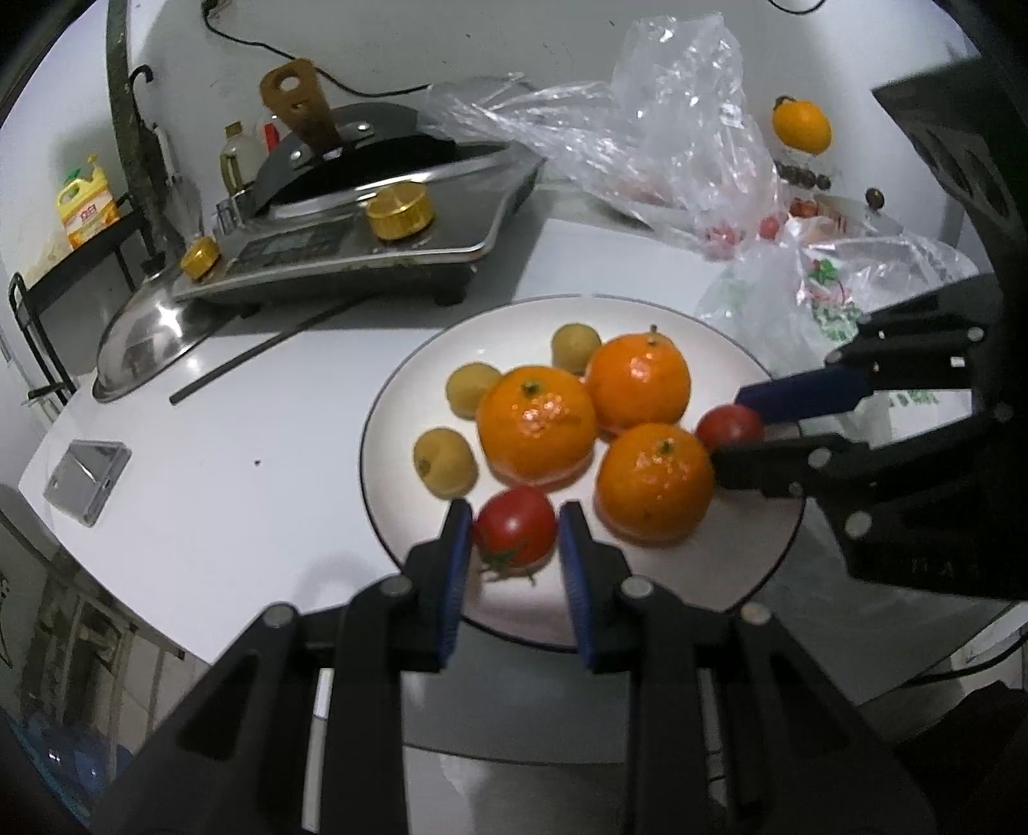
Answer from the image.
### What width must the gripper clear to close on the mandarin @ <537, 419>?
Looks like 4.1 cm.

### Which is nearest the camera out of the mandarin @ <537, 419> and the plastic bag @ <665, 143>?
That's the mandarin.

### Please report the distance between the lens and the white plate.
About 11.5 cm from the camera.

